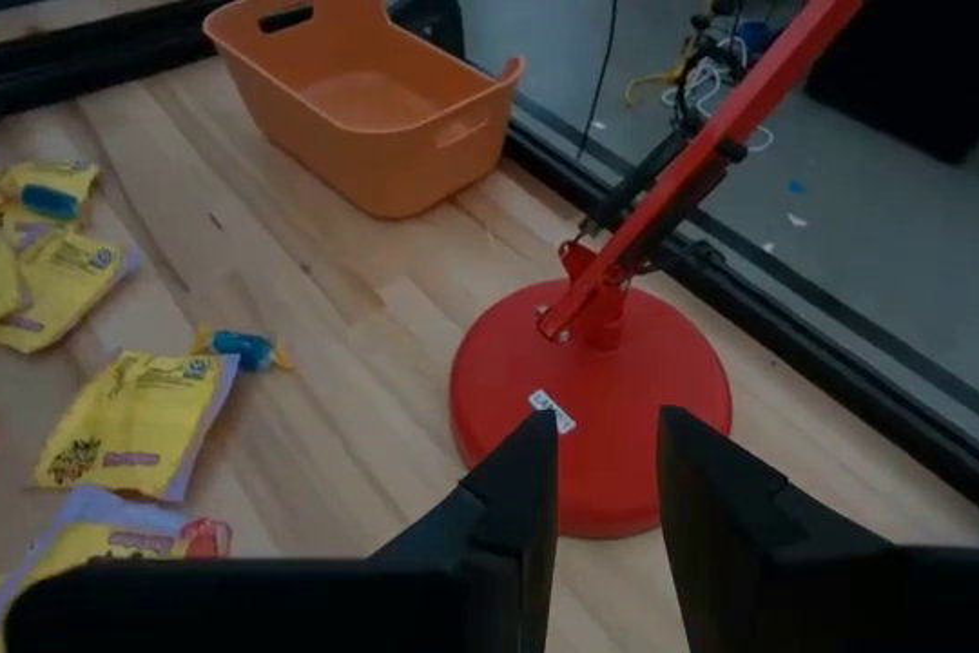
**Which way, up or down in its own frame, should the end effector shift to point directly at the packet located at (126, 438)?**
down

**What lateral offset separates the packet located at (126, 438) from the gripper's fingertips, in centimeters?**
left 20.7 cm

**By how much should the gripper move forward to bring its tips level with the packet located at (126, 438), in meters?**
about 0.147 m

